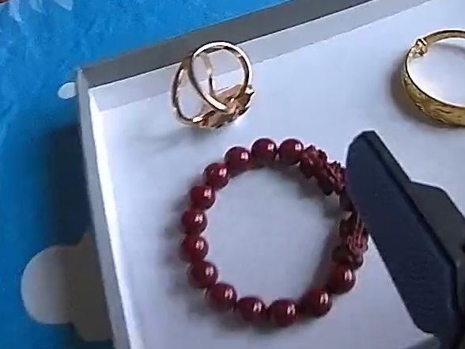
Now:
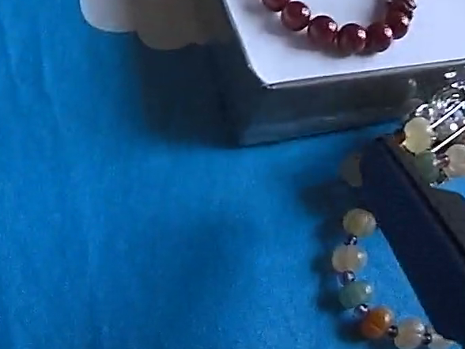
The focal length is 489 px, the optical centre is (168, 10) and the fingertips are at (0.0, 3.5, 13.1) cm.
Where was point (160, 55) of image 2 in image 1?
[95, 348]
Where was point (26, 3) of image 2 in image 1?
out of view
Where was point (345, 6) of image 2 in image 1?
[283, 264]
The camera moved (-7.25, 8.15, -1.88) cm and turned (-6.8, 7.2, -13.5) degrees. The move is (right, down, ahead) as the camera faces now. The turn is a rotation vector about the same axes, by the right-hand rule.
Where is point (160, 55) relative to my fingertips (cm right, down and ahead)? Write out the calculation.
In image 1: (95, 348)
Lens distortion: too large to triangulate
Depth by eye ≈ 17.8 cm
Right of the camera = (x - centre x) * depth / focal length = (160 - 168) * 17.8 / 489 = -0.3 cm
Down from the camera = (y - centre y) * depth / focal length = (55 - 10) * 17.8 / 489 = 1.6 cm
From the fingertips = (right, down, depth) - fingertips = (-0.3, 1.6, 17.8) - (0.0, 3.5, 13.1) = (-0.3, -1.9, 4.7) cm
Would closing now pinch that exact spot? no
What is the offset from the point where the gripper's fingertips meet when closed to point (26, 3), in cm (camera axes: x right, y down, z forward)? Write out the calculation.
In image 1: out of view, so can't triangulate
Depth by eye ≈ 19.3 cm
Right of the camera ≈ -5.8 cm
Down from the camera ≈ -0.3 cm
From the fingertips = (right, down, depth) - fingertips = (-5.8, -0.3, 19.3) - (0.0, 3.5, 13.1) = (-5.8, -3.8, 6.2) cm
Would closing now pinch that exact spot? no
